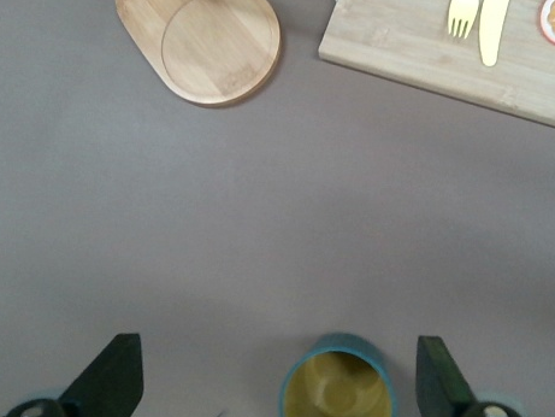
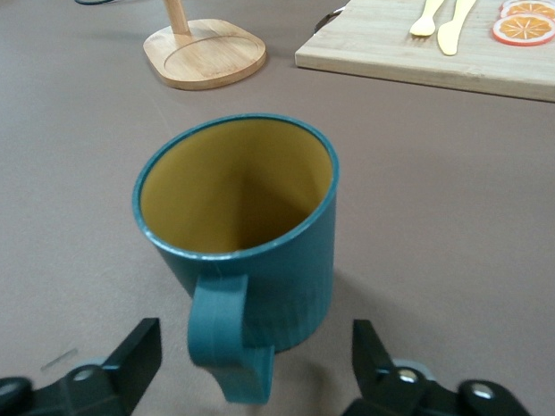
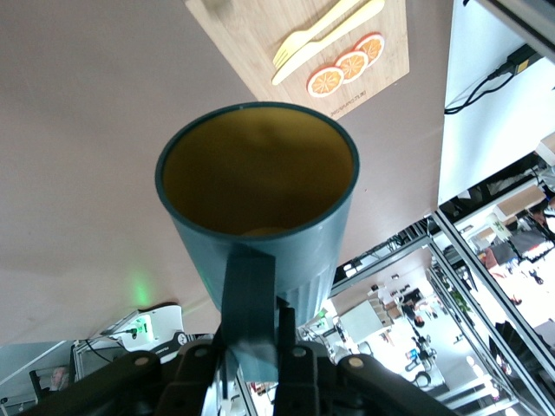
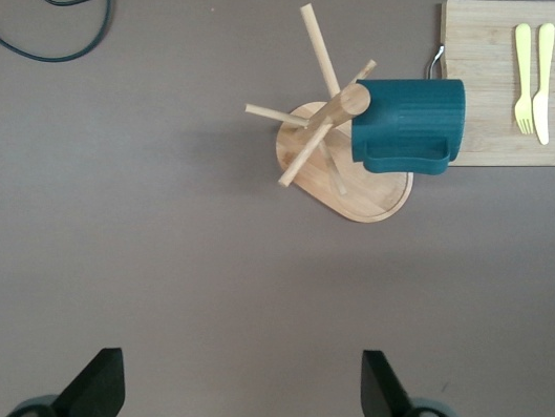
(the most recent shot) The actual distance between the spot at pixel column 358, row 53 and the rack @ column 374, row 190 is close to 205 mm.
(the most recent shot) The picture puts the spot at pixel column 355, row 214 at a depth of 617 mm.
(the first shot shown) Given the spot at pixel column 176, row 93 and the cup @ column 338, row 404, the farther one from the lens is the spot at pixel column 176, row 93.
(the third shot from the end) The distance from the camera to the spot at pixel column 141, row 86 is 424 mm.
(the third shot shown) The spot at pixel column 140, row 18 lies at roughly 345 mm from the camera.
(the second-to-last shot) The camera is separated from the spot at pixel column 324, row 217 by 117 mm.
